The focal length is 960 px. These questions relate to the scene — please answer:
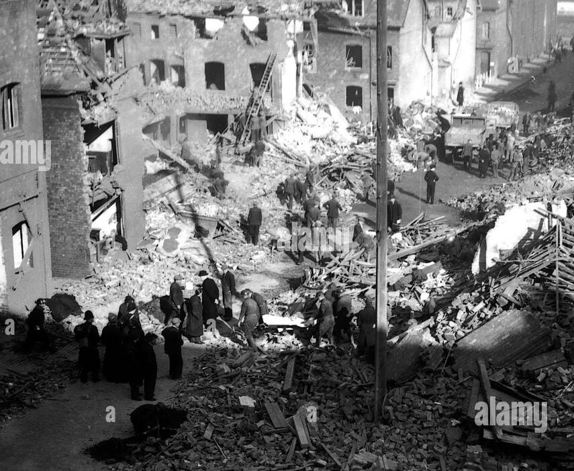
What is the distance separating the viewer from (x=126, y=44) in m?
41.4

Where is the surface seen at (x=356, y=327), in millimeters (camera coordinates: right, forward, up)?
(1718, 23424, -2255)

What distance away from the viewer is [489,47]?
7058 cm

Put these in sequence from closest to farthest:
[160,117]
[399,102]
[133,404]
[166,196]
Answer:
1. [133,404]
2. [166,196]
3. [160,117]
4. [399,102]

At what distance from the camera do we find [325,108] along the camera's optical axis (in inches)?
1976

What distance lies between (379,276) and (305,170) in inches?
900

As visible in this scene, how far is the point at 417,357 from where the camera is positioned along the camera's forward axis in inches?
767

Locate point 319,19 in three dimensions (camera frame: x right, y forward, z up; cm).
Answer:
(175, 5227, 1172)

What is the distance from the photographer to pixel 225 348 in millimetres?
22852

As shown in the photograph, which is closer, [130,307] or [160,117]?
[130,307]

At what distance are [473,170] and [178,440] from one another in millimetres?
29669

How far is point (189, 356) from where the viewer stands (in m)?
23.1

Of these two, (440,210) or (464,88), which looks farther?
(464,88)

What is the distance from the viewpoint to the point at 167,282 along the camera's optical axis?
28417 mm

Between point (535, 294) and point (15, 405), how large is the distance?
11379 millimetres

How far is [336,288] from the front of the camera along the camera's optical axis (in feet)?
85.9

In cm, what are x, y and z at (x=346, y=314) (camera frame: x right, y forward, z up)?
(140, 2251, -186)

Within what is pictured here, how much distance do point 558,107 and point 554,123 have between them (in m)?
9.66

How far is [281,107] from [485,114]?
11.0 metres

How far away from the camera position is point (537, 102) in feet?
211

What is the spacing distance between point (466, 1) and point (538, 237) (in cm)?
4309

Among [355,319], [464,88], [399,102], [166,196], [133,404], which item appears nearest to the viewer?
[133,404]

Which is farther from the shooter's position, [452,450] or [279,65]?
[279,65]
